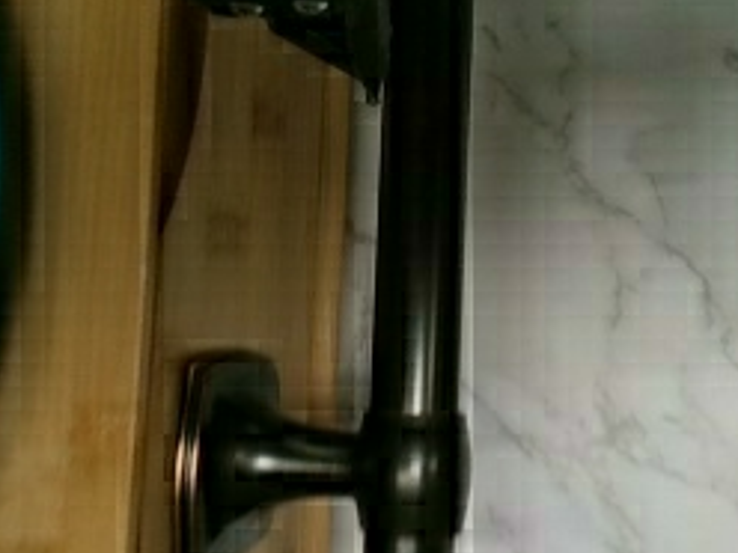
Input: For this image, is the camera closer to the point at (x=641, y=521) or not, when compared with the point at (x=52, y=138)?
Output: No
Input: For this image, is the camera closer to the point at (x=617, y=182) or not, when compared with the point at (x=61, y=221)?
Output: No
